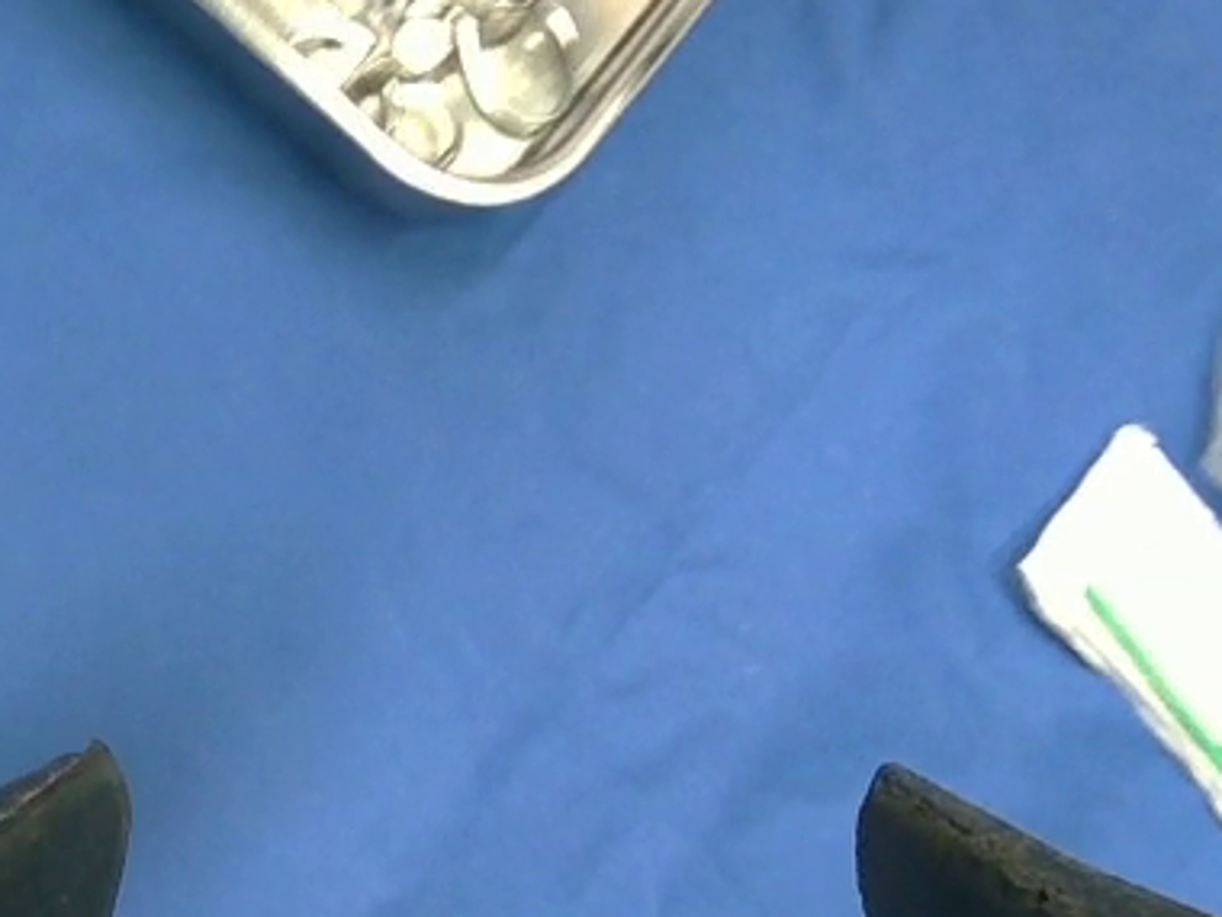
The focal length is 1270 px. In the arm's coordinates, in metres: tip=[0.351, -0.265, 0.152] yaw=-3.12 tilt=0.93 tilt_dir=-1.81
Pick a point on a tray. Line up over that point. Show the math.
Tray: pixel (461, 27)
Going straight down, the gripper lands at: (294, 727)
Gap right in the image ≈ 0.036 m
Gap up in the image ≈ 0.158 m
Image right, in the arm's axes = (cos(yaw), sin(yaw)) = (cos(-3.12), sin(-3.12)) = (-1.000, -0.022)
Image up, in the arm's axes = (-sin(yaw), cos(yaw)) = (0.022, -1.000)
Move = gap right × image right + gap up × image up = 0.036 × (-1.000, -0.022) + 0.158 × (0.022, -1.000) = (-0.033, -0.159) m
Goal = tip + move = (0.351, -0.265) + (-0.033, -0.159) = (0.318, -0.424) m
Distance to move = √((-0.033)² + (-0.159)²) = 0.162 m
Lined up already (within 0.02 m)? 0.162 ≥ 0.02, so no
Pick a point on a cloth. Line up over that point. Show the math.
Cloth: pixel (503, 577)
Going straight down, the gripper lands at: (294, 727)
Gap right in the image ≈ 0.047 m
Gap up in the image ≈ 0.033 m
Image right, in the arm's axes = (cos(yaw), sin(yaw)) = (cos(-3.12), sin(-3.12)) = (-1.000, -0.022)
Image up, in the arm's axes = (-sin(yaw), cos(yaw)) = (0.022, -1.000)
Move = gap right × image right + gap up × image up = 0.047 × (-1.000, -0.022) + 0.033 × (0.022, -1.000) = (-0.046, -0.034) m
Goal = tip + move = (0.351, -0.265) + (-0.046, -0.034) = (0.305, -0.299) m
Distance to move = √((-0.046)² + (-0.034)²) = 0.057 m
Lined up already (within 0.02 m)? 0.057 ≥ 0.02, so no
